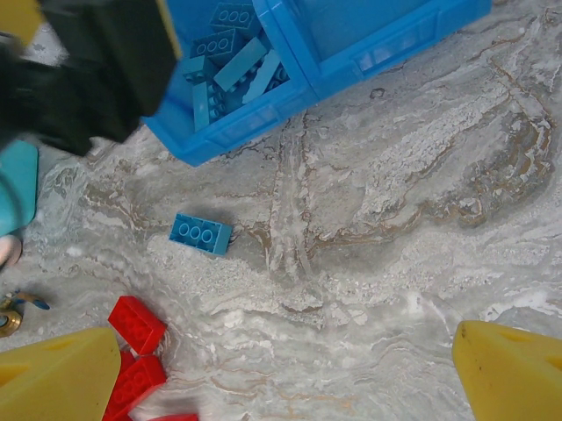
The blue bin at (332,44) is, relative to the gripper in this image, on the right.
For the blue bin at (332,44) to get to the studs-up red lego at (132,319), it must be dragged across the image to the left.
Vertical direction in the photo, the studs-up red lego at (132,319) to the blue bin at (332,44): up.
